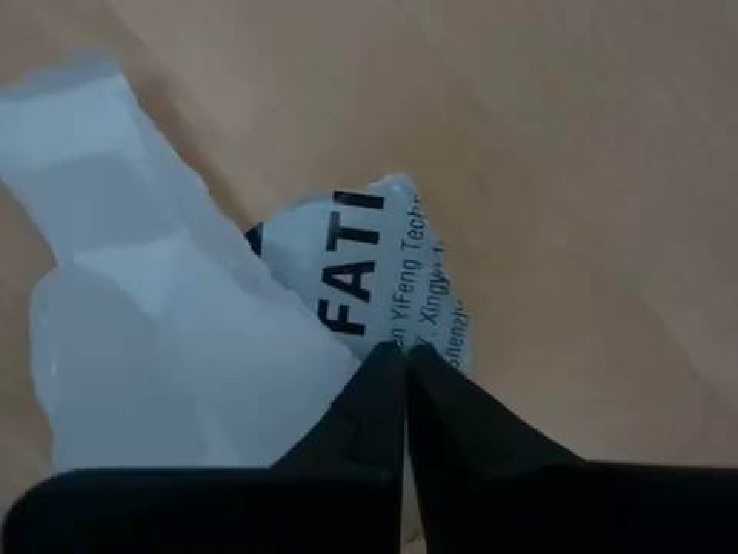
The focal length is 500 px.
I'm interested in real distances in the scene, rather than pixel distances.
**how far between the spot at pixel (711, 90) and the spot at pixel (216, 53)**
105 millimetres

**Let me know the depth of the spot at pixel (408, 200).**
109 millimetres

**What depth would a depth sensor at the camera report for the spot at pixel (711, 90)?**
106 millimetres

